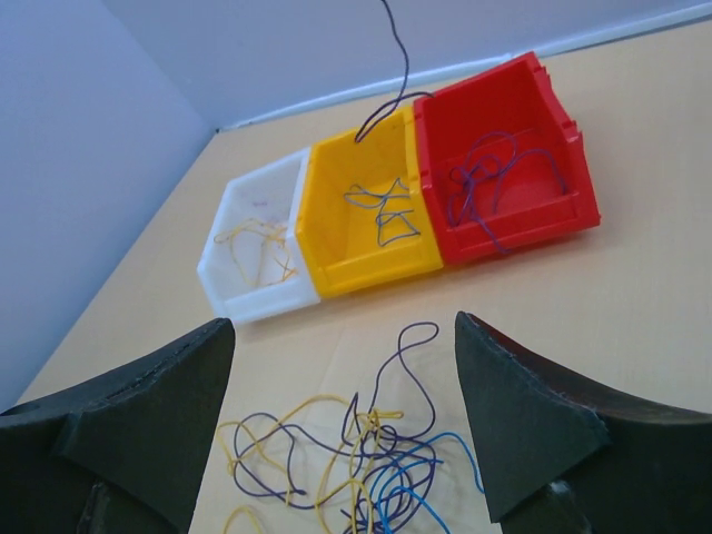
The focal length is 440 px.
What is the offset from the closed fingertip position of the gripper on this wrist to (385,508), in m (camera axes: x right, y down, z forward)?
(0.024, 0.143, 0.148)

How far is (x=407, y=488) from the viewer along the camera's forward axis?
29.8 centimetres

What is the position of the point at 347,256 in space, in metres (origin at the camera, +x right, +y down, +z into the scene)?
(-0.011, -0.014, 0.463)

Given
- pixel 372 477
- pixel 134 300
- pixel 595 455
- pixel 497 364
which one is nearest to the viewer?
pixel 595 455

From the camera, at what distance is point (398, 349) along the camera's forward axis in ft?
1.212

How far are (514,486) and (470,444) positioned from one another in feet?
0.722

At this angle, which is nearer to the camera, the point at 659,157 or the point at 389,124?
the point at 659,157

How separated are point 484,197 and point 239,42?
523 millimetres

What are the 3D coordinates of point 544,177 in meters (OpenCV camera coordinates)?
(0.171, -0.085, 0.402)

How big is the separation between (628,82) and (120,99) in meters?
0.782

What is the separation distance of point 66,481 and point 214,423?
6.4 cm

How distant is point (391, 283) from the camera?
41.9 centimetres

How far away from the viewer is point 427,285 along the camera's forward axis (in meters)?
0.397

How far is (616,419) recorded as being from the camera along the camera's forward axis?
0.062 m

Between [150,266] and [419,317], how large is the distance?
476 millimetres

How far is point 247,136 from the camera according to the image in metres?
0.799

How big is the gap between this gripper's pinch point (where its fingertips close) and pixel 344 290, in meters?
0.250

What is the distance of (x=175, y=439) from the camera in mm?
102

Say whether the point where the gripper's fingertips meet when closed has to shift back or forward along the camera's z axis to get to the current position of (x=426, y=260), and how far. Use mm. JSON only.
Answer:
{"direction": "forward", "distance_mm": 217}

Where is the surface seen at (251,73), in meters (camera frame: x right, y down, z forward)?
(-0.185, -0.342, 0.762)

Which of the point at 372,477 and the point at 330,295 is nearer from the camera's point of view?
the point at 372,477

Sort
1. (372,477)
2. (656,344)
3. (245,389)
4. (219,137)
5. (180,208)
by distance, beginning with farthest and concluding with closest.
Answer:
(219,137)
(180,208)
(245,389)
(372,477)
(656,344)

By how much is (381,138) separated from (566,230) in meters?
0.220

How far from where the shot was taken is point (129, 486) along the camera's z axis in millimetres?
83

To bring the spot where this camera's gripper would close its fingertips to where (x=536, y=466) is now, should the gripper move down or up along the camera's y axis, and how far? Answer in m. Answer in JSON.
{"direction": "down", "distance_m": 0.018}

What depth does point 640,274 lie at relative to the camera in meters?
0.311

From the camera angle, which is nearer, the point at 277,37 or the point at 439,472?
the point at 439,472
